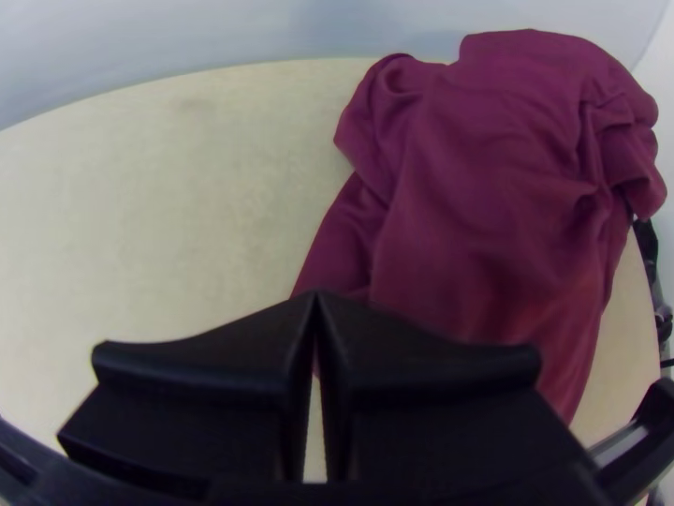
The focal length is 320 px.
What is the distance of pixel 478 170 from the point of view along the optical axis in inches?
4.35

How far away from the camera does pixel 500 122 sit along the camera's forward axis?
11.1 cm

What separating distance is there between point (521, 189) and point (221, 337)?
109 mm

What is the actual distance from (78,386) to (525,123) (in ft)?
0.83

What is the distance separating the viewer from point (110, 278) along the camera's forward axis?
5.71 inches

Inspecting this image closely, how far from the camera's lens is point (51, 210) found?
15.8cm

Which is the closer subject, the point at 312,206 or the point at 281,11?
the point at 312,206

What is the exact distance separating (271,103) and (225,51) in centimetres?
19.4

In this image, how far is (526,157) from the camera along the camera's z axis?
0.347 feet

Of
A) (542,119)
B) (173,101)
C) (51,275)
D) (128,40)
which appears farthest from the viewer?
(128,40)

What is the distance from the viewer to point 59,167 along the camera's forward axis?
0.17m

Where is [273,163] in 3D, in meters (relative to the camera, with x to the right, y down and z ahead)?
(-0.035, -0.049, 0.172)

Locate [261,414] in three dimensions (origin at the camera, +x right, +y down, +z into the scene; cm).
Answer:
(-1.0, 2.3, 4.0)

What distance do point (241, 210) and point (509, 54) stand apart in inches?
6.31

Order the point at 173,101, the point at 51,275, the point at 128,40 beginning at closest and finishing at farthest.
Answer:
1. the point at 51,275
2. the point at 173,101
3. the point at 128,40

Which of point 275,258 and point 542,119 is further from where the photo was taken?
point 275,258

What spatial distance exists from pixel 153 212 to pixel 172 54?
10.30 inches

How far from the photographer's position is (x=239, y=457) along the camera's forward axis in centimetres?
3.2

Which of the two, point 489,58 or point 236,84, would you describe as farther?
point 236,84

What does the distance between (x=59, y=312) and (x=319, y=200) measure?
170 mm

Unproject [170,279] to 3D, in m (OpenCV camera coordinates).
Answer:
(-0.083, 0.015, 0.147)

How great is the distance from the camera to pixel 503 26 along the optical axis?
277 millimetres

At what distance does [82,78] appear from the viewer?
0.28 m
